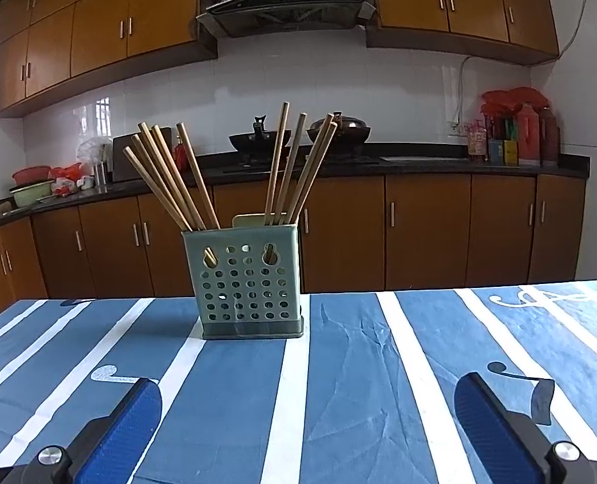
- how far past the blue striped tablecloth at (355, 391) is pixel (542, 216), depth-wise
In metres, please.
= 1.17
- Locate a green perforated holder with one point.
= (249, 284)
